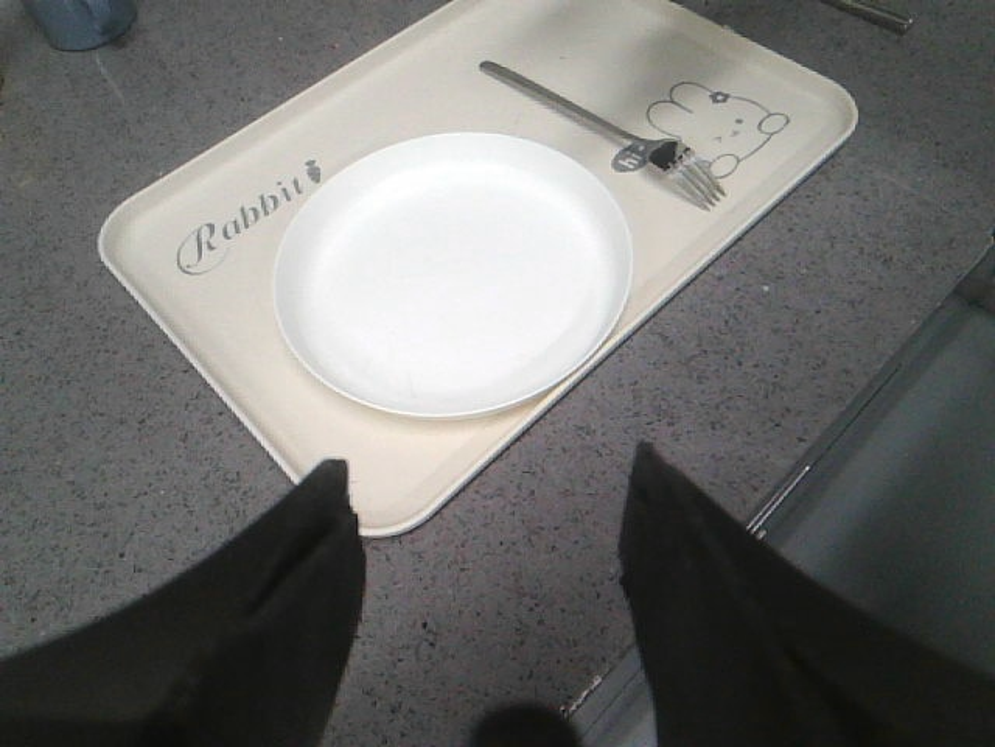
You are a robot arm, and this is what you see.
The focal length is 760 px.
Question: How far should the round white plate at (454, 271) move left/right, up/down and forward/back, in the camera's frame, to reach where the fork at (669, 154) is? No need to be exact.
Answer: right by 120 millimeters, up by 68 millimeters, forward by 28 millimeters

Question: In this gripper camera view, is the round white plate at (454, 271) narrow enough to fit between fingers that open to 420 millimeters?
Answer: yes

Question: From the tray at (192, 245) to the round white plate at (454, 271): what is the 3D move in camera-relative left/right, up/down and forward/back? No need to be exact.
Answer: right by 150 millimeters, down by 17 millimeters, back by 27 millimeters

